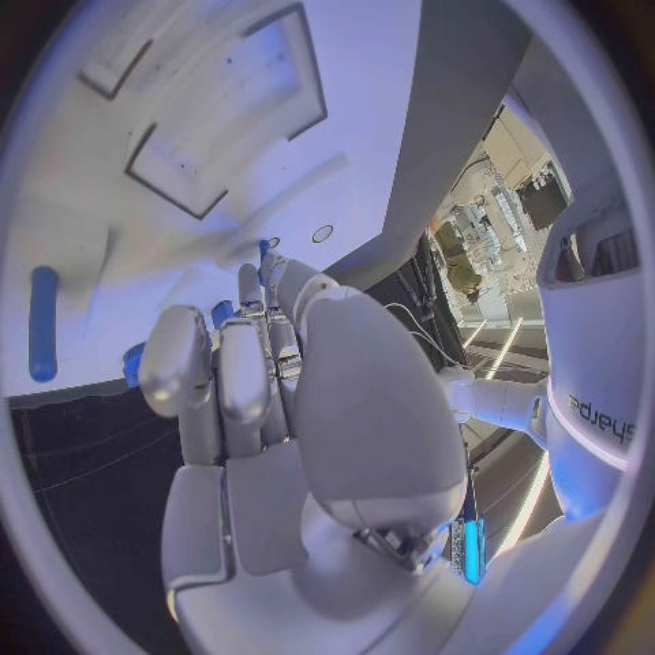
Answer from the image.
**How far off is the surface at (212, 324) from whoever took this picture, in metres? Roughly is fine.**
0.20 m

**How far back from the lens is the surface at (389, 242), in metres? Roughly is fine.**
0.32 m

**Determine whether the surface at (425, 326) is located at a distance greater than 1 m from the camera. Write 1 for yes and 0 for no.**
0

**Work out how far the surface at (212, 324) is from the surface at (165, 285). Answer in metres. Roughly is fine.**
0.09 m

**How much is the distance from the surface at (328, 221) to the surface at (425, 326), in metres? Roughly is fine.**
0.65 m

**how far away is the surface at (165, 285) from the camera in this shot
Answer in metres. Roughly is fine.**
0.11 m

